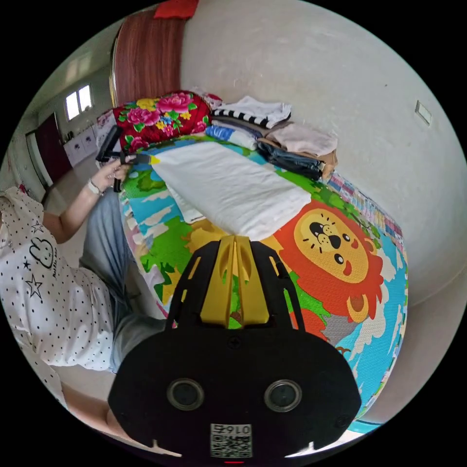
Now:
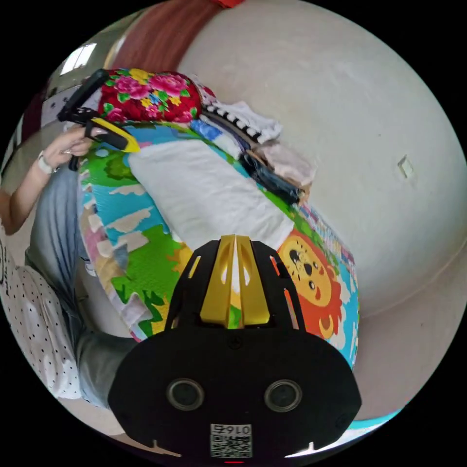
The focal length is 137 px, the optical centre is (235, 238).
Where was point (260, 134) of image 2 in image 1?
[266, 119]
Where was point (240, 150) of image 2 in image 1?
[253, 140]
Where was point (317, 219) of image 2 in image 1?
[352, 191]
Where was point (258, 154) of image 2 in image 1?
[269, 139]
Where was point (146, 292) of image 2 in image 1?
[162, 263]
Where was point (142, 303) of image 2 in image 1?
[159, 271]
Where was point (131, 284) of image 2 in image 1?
[153, 259]
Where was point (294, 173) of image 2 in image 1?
[308, 147]
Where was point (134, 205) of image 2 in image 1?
[160, 206]
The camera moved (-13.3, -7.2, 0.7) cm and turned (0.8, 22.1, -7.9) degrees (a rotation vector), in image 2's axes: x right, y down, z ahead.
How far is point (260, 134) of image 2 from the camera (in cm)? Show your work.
Same point in image 1: (266, 119)
Lens distortion: too large to triangulate
Depth ≈ 72.3 cm
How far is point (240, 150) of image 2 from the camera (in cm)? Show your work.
Same point in image 1: (253, 140)
Lens distortion: too large to triangulate
Depth ≈ 80.8 cm
